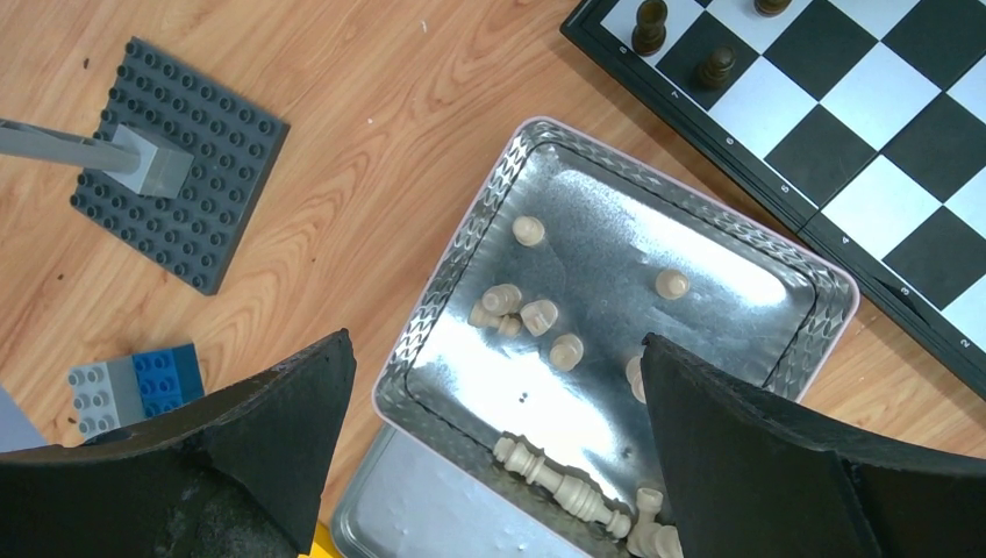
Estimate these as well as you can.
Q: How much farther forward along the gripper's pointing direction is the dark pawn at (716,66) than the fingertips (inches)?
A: 5.5 in.
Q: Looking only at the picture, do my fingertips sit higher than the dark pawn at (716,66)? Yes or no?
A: No.
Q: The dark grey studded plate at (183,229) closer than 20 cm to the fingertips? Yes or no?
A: No.
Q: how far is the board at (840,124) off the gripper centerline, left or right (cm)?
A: 16.1 cm right.
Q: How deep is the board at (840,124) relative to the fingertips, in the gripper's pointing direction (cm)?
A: 12.7 cm.
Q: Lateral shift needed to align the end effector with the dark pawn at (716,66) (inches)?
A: 3.9 in right.
